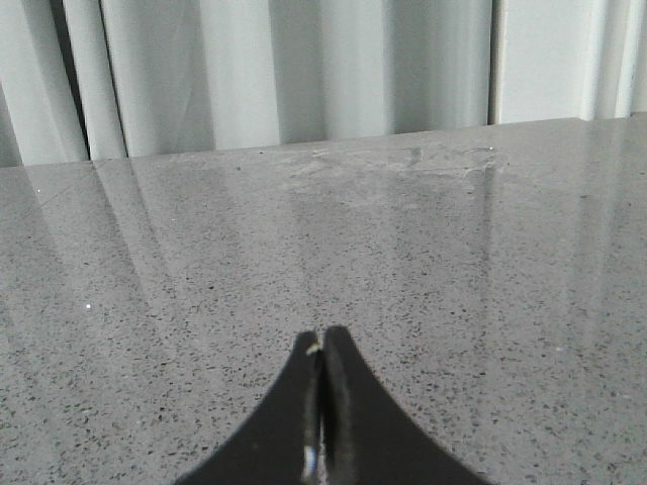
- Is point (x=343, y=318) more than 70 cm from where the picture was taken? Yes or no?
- no
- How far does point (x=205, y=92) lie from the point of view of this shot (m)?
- Its depth is about 0.718 m.
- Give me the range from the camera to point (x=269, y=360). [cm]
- Roughly 26.9 cm from the viewpoint.
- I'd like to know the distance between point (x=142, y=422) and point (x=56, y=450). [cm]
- Roughly 3.7 cm in a straight line.
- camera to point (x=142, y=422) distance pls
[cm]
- Its depth is about 23.4 cm.
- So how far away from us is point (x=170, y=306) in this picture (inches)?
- Close to 13.0 in.
